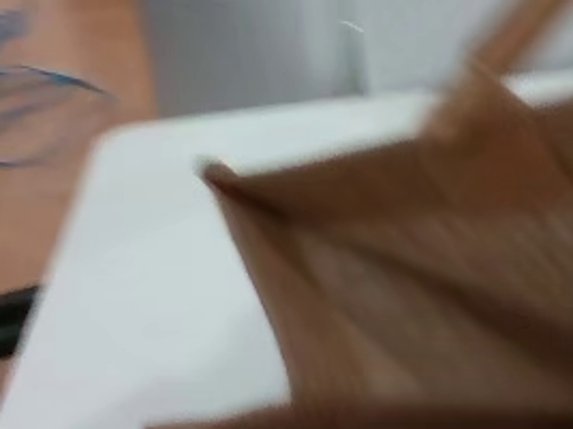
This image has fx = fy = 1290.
What depth does the camera see the surface at (169, 400) at? (in millimetres) Roughly is fine. Just the number.
587
Can you tell how far the surface at (159, 250) is from the camera? (in millimetres) Roughly is fine. Just the number.
721
Which of the surface at (152, 282) and the surface at (159, 395) is the camera farther from?
surface at (152, 282)
What distance is there between the surface at (159, 250) and the surface at (159, 395)? (in millimetres) Roughly is fine. Just the number.
144
Straight-line distance, the surface at (249, 314) to the surface at (169, 400)? (in millimetres) Roughly is fine. Just the number.
69
